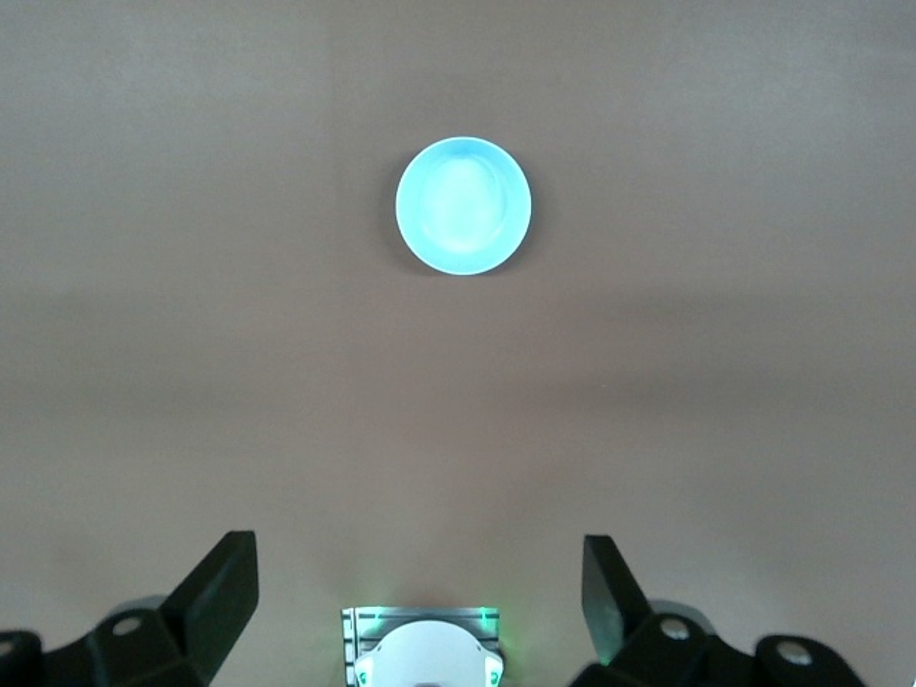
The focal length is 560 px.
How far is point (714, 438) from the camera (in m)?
0.620
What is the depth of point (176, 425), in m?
0.597
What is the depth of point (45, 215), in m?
0.524
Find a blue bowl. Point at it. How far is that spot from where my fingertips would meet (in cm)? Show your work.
Where the fingertips would meet: at (425, 547), depth ≈ 16.4 cm
Blue bowl: at (463, 203), depth ≈ 53.1 cm
Forward = object depth - fingertip depth = 53.1 - 16.4 = 36.7 cm
Right of the fingertips ≈ 1.2 cm
Down from the fingertips ≈ -19.6 cm
Total distance = sqrt(forward^2 + right^2 + down^2) = sqrt(36.7^2 + 1.2^2 + (-19.6)^2) = 41.6 cm
